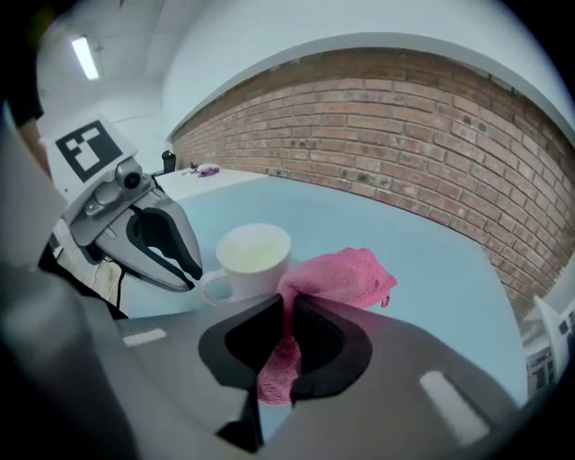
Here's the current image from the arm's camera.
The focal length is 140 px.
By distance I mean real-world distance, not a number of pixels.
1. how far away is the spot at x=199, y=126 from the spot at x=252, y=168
1153 millimetres
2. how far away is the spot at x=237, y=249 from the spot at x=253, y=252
18 millimetres
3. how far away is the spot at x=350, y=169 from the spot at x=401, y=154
222 millimetres
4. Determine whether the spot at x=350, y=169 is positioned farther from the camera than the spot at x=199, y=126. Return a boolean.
false
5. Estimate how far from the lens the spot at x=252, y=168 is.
955 millimetres
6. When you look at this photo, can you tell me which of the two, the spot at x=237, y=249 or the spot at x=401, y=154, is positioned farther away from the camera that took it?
the spot at x=401, y=154
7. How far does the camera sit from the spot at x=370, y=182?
529 millimetres
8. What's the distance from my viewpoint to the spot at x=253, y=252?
131 millimetres
